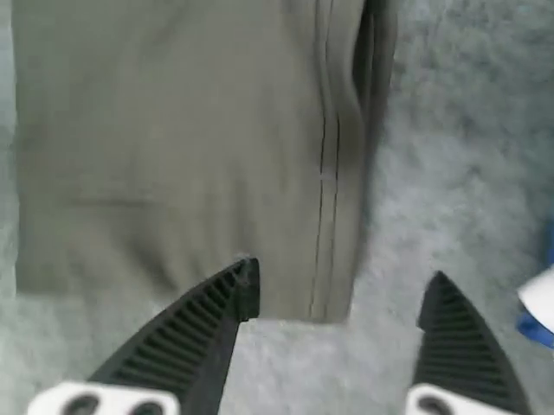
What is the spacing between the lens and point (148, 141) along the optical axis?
0.217 metres

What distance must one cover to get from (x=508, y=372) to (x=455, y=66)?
0.144 metres

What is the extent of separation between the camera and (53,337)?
0.249 meters

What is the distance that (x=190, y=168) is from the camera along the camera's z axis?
0.216 m

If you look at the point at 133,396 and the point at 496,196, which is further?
the point at 496,196

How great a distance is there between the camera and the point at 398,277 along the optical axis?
0.667 ft

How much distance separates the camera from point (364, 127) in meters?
0.193

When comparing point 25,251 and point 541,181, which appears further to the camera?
point 25,251

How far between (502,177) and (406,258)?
5.9 centimetres

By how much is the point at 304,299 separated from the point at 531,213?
0.390 ft

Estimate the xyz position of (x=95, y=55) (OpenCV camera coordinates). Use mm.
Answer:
(-96, -80, 213)

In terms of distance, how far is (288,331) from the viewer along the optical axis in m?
0.220

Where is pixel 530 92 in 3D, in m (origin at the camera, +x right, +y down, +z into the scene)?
(0.115, -0.050, 0.177)

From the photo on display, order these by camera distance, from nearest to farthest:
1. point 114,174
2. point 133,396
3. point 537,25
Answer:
point 133,396, point 537,25, point 114,174

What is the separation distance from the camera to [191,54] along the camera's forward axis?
204mm

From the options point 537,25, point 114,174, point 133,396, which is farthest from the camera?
point 114,174

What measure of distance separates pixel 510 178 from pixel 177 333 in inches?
6.59

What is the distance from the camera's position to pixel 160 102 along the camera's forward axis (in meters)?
0.212

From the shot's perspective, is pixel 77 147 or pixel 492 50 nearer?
pixel 492 50

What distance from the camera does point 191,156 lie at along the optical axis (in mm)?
215

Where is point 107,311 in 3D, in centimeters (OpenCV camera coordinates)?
(-10.1, 6.5, 23.9)

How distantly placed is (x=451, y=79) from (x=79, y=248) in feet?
0.727
